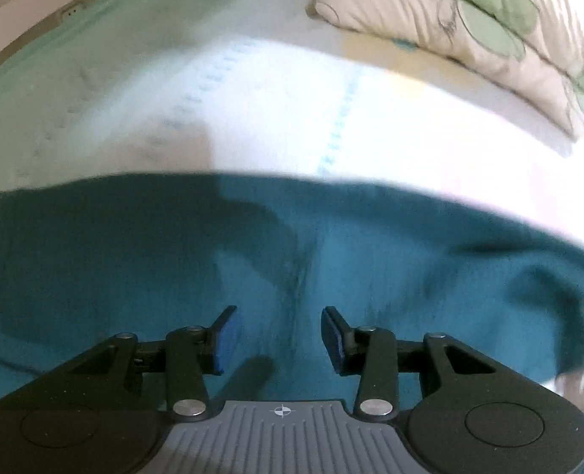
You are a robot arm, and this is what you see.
how much further back is the surface at (345, 73) compared to the surface at (59, 189)
(in inches)
=> 3.5in.
how much further back is the surface at (233, 30) compared to the surface at (413, 174)
(in inches)
=> 3.5in.
how much further back is the surface at (474, 177) compared to the surface at (69, 166)
(in inches)
=> 1.3in.
